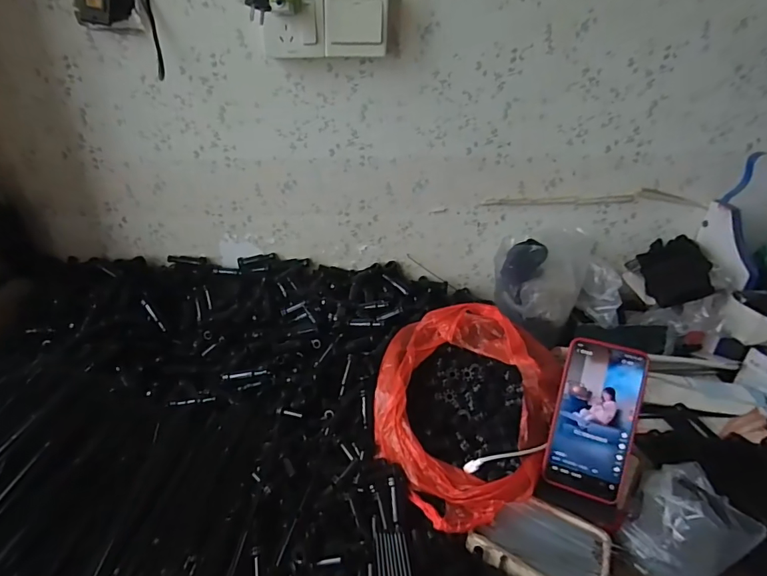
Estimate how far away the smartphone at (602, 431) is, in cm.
49.2
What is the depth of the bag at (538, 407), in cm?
57.5
